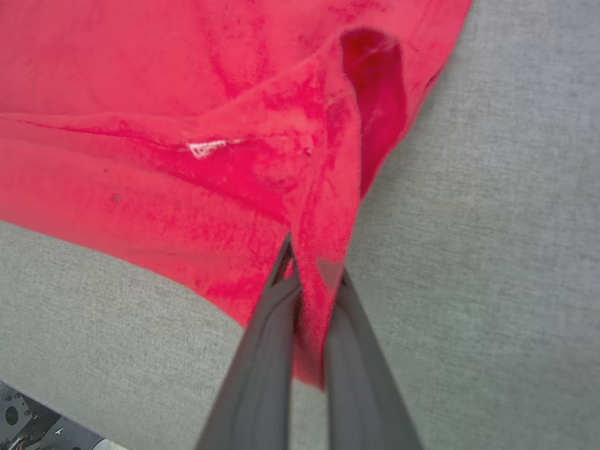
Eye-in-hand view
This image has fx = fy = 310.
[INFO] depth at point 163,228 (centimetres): 15.3
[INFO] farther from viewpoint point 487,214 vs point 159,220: point 159,220
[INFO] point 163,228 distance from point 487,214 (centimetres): 15.1
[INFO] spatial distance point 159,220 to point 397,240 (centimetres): 11.6
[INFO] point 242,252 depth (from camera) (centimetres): 14.4
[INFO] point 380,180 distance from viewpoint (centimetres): 13.8
